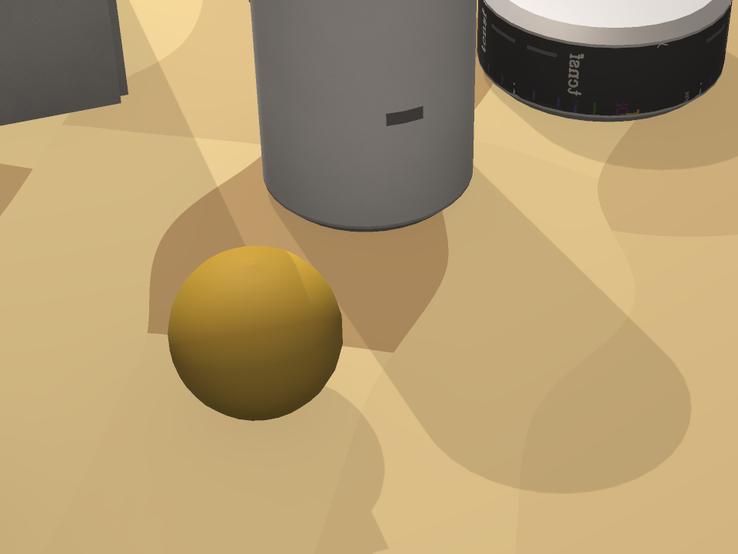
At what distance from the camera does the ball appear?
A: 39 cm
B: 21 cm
A
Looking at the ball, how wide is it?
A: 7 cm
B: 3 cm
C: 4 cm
C
